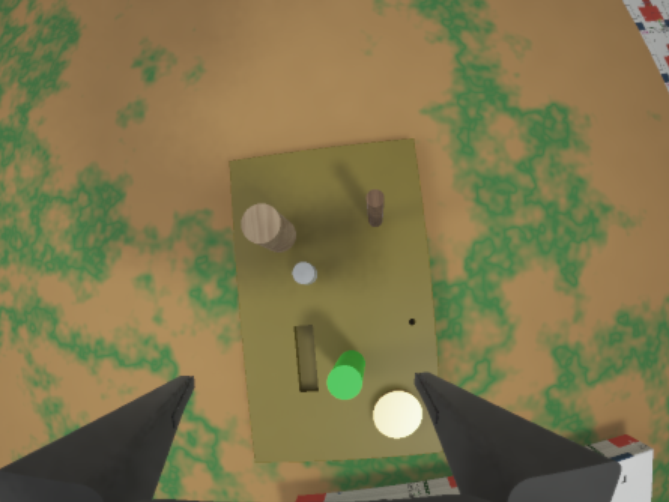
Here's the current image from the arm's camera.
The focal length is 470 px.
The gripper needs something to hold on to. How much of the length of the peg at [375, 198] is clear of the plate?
about 6.5 cm

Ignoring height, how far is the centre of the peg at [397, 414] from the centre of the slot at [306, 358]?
about 6.5 cm

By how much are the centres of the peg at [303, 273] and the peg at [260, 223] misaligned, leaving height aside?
about 3.0 cm

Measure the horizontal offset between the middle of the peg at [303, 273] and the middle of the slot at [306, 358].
about 5.2 cm

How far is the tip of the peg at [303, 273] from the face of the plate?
about 1.5 cm

